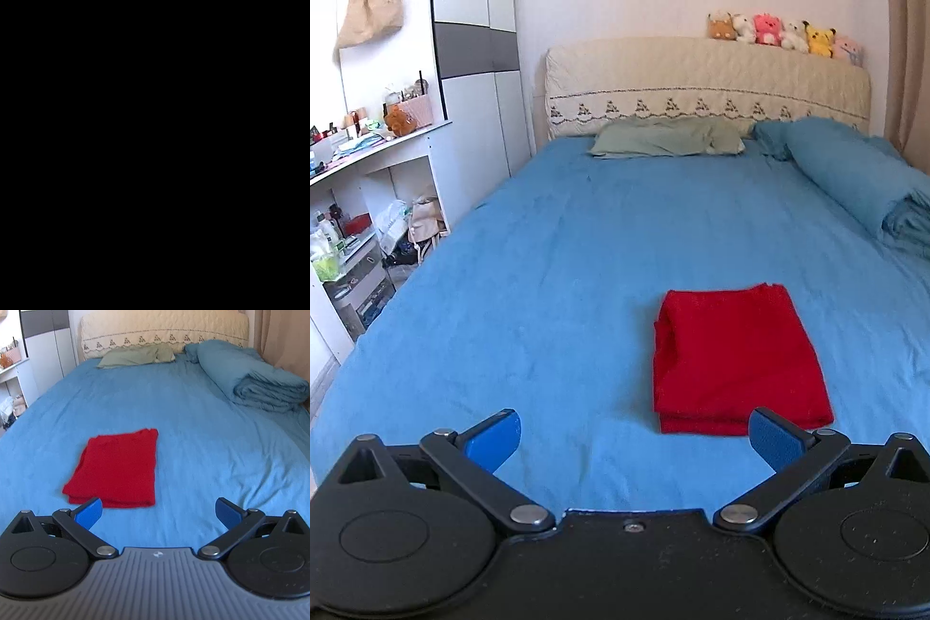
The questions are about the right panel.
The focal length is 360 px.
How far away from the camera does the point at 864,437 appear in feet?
1.204

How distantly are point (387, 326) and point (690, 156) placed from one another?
4.312 feet

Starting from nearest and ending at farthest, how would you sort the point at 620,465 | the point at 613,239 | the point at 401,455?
the point at 401,455 → the point at 620,465 → the point at 613,239

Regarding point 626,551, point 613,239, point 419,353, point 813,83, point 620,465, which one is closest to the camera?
point 626,551

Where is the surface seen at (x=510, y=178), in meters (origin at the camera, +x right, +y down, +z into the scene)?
(-0.429, -0.508, 1.270)

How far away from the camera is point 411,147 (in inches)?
37.87

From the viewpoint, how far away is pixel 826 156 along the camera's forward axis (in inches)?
39.74

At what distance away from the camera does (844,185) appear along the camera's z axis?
891mm

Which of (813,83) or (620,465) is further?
(813,83)

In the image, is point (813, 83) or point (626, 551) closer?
point (626, 551)

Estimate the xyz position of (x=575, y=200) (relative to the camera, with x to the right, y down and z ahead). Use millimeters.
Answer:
(-136, -338, 1058)

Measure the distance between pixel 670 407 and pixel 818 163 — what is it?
111.6 cm

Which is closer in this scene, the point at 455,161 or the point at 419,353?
the point at 419,353

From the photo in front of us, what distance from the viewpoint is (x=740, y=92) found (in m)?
1.623

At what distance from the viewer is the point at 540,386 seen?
48.4cm

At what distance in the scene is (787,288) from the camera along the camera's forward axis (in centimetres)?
63.5

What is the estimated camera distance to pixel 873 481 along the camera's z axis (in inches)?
2.29

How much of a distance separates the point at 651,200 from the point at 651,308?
0.519 metres

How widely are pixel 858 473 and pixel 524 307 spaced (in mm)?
614

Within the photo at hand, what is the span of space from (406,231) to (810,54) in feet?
7.403

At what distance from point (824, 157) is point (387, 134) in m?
1.528

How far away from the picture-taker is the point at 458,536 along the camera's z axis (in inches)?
1.95

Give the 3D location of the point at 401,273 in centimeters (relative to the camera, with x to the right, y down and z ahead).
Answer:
(-88.8, -15.7, 124.7)
